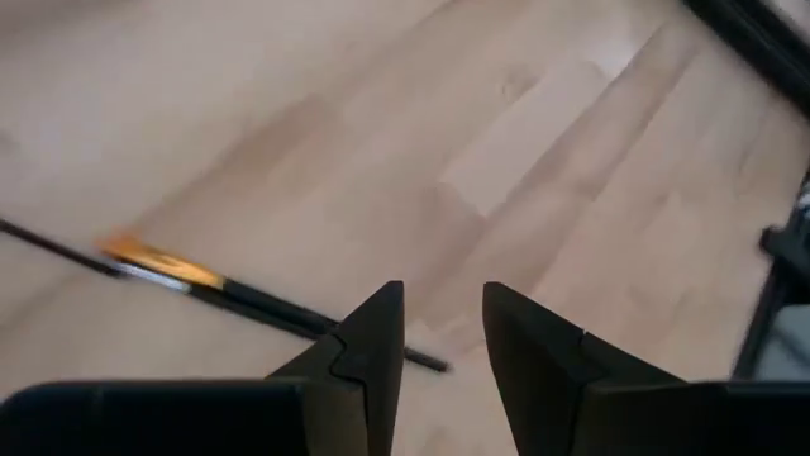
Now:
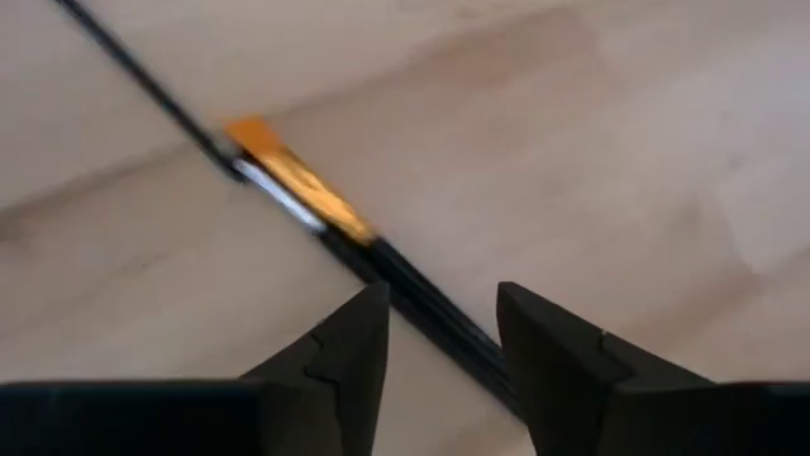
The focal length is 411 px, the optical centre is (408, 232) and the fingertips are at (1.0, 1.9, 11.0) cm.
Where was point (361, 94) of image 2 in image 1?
[189, 196]
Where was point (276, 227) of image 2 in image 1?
[159, 298]
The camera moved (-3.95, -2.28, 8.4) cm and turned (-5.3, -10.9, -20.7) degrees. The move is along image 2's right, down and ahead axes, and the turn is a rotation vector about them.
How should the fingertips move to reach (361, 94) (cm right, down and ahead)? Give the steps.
Match in image 1: (189, 196)
Lens distortion: small
Without the rotation = (189, 196) rotated by (5.3, 10.9, 20.7) degrees = (308, 104)
Parallax in x = 308 - 361 = -53 px
Pixels from centre = 308 - 408 = -100 px
Depth = (focal length * move right - pixels from centre * move ahead) / parallax = (411 * (-3.95) - (-100) * 8.4) / (-53) = (-1623.45 - (-840)) / (-53) = -783.45 / (-53) = 14.8 cm
Right of the camera = (x - centre x) * depth / focal length = (361 - 408) * 14.8 / 411 = -1.7 cm
Down from the camera = (y - centre y) * depth / focal length = (94 - 232) * 14.8 / 411 = -5.0 cm
From the fingertips = (right, down, depth) - fingertips = (-1.7, -5.0, 14.8) - (1.0, 1.9, 11.0) = (-2.7, -6.9, 3.8) cm
Is that point where the fingertips would close? no
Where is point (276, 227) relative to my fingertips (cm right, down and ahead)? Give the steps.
Match in image 1: (159, 298)
Lens distortion: small
Without the rotation = (159, 298) rotated by (5.3, 10.9, 20.7) degrees = (255, 186)
Parallax in y = 186 - 227 = -41 px
Pixels from centre = 186 - 232 = -46 px
Depth = (focal length * move down - pixels from centre * move ahead) / parallax = (411 * (-2.28) - (-46) * 8.4) / (-41) = (-937.08 - (-386.4)) / (-41) = -550.68 / (-41) = 13.4 cm
Right of the camera = (x - centre x) * depth / focal length = (276 - 408) * 13.4 / 411 = -4.3 cm
Down from the camera = (y - centre y) * depth / focal length = (227 - 232) * 13.4 / 411 = -0.2 cm
From the fingertips = (right, down, depth) - fingertips = (-4.3, -0.2, 13.4) - (1.0, 1.9, 11.0) = (-5.3, -2.1, 2.4) cm
Is that point where the fingertips would close? no
